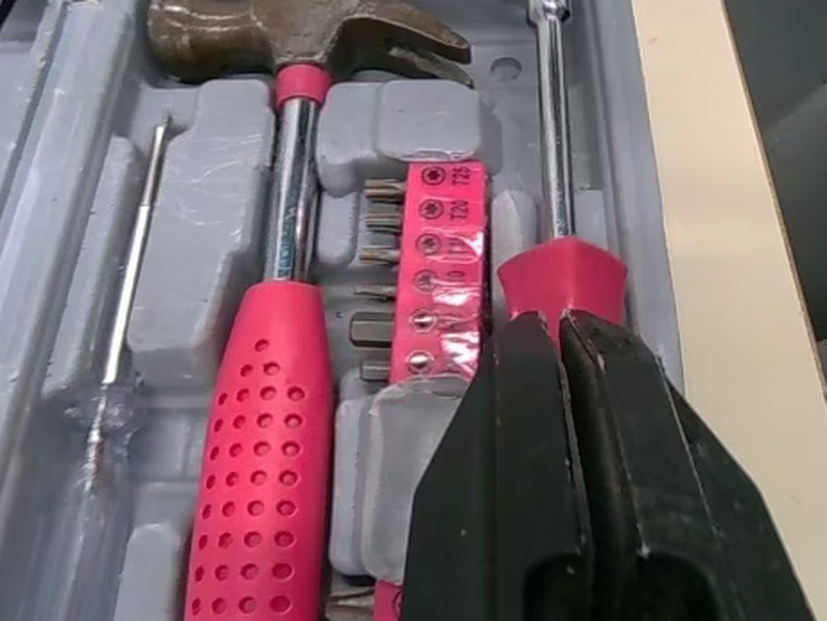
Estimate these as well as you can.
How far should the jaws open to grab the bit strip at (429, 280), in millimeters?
I'd say 17 mm.
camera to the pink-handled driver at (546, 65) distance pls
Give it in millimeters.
Depth: 140 mm.
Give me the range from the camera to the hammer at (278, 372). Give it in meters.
I'd say 0.122 m.
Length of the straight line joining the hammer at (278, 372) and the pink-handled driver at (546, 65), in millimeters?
Looks like 78 mm.
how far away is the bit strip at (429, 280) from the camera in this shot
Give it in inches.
It's 5.2 in away.
